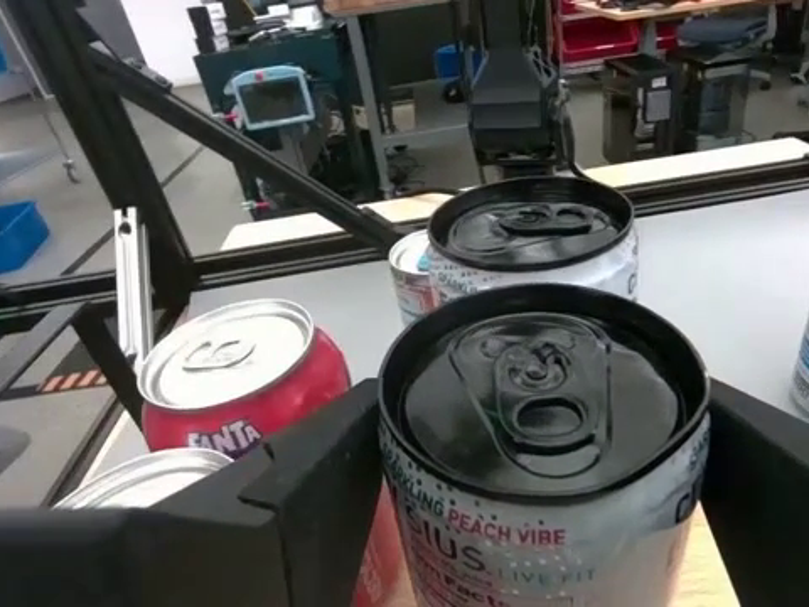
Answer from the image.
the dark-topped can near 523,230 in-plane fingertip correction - Right: 4 mm, then up: 25 mm.
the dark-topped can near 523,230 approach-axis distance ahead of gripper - 43 mm.
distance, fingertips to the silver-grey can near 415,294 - 166 mm.
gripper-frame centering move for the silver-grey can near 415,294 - Left: 36 mm, then down: 33 mm.
